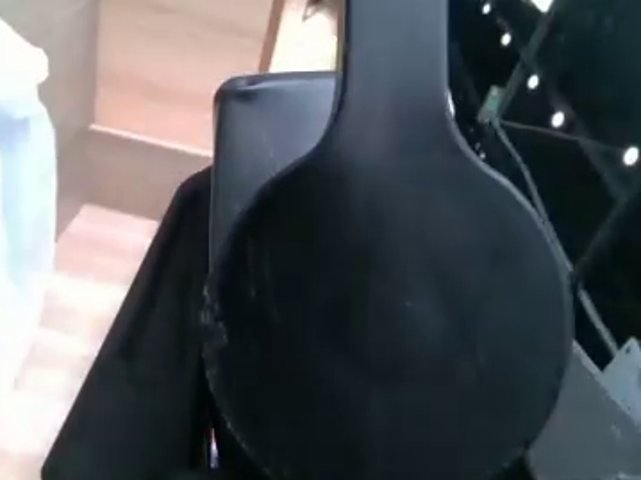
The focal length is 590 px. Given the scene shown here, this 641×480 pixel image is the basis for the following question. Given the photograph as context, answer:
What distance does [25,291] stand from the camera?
55.2cm

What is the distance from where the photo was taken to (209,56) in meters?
0.818

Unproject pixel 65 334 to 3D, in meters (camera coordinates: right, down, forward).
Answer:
(-0.316, 0.118, 0.695)

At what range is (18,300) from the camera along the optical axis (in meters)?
0.549

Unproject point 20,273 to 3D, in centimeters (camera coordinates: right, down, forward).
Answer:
(-29.3, 3.4, 54.3)

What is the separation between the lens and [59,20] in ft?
2.141

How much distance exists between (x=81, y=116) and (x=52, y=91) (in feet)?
0.405

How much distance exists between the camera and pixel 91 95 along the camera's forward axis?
82.8cm

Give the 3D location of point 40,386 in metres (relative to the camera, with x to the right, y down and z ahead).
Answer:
(-0.313, 0.164, 0.625)

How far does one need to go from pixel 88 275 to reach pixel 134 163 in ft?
0.659

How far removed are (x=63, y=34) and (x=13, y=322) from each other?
14.11 inches

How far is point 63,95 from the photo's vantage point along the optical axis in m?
0.724

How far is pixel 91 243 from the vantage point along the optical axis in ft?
2.793

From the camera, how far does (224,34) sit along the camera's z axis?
802 mm

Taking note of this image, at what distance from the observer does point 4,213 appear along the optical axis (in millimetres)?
514
